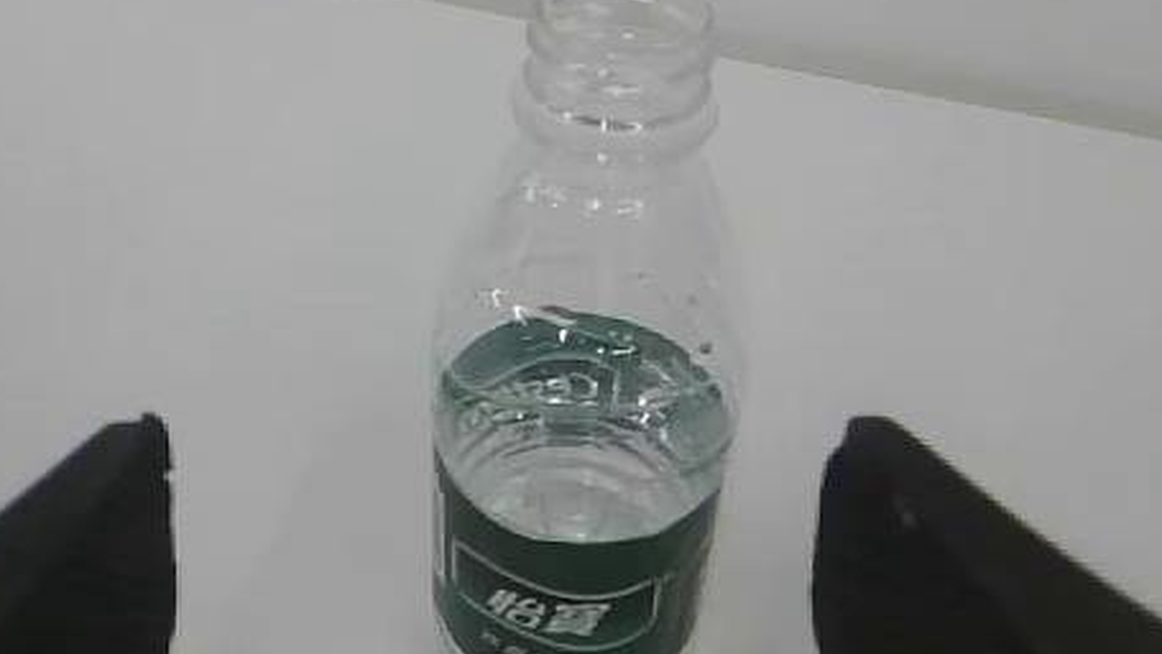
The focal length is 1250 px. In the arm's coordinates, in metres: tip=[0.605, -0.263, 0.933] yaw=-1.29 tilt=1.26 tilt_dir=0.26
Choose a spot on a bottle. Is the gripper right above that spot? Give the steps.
Bottle: at (591, 430)
Going straight down, the gripper lands: below the picture
Gap right in the picture ≈ 0.024 m
Gap up in the picture ≈ 0.067 m
Picture right, in the arm's axes = (cos(yaw), sin(yaw)) = (cos(-1.29), sin(-1.29)) = (0.277, -0.961)
Picture up, in the arm's axes = (-sin(yaw), cos(yaw)) = (0.961, 0.277)
Move = gap right · picture right + gap up · picture up = 0.024 · (0.277, -0.961) + 0.067 · (0.961, 0.277) = (0.071, -0.005) m
Target = tip + move = (0.605, -0.263) + (0.071, -0.005) = (0.676, -0.268) m
Distance to move = √(0.071² + (-0.005)²) = 0.071 m
Lined up (within 0.02 m)? 0.071 ≥ 0.02, so no
